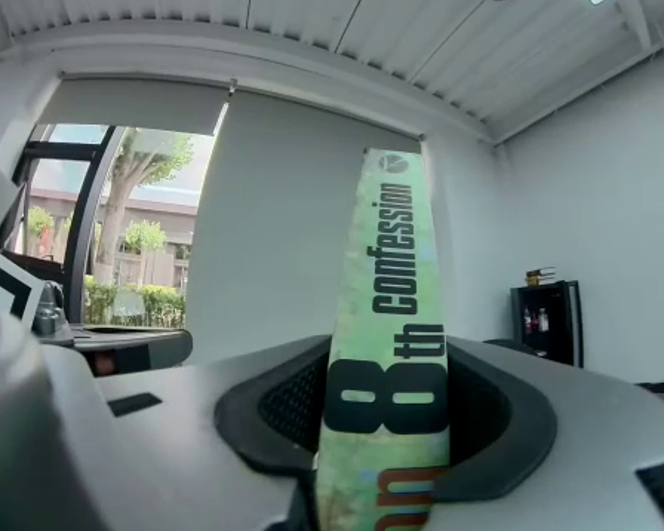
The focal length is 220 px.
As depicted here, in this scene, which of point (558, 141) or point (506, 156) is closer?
point (558, 141)

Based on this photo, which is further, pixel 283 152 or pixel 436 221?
pixel 436 221

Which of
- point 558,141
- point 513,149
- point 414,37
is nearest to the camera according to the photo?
point 414,37

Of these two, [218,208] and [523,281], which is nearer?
[218,208]

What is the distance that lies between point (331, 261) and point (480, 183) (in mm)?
1705

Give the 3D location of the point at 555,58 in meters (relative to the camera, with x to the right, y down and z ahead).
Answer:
(1.840, -1.748, 0.776)

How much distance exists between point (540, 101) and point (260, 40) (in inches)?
106.25

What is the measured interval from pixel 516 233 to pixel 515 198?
1.356 feet

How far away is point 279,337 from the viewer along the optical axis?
1398mm

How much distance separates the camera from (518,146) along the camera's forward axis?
67.77 inches

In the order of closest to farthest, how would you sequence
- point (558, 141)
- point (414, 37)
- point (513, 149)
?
point (414, 37), point (558, 141), point (513, 149)

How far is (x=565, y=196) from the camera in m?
1.31

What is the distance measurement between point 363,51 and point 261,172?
1298 millimetres

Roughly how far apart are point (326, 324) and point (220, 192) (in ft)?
3.56

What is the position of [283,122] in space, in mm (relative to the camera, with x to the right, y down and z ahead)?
(-415, -1068, 1517)

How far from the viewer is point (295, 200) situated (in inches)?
59.21

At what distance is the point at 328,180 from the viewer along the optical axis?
158.8cm

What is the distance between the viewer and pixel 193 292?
4.175 ft

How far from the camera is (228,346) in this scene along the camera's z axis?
1305mm

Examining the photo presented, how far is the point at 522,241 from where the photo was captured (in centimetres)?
180.0

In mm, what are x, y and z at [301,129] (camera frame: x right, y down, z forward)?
(-276, -1031, 1555)

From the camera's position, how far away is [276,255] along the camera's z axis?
4.719ft

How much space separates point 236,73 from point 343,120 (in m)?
0.94
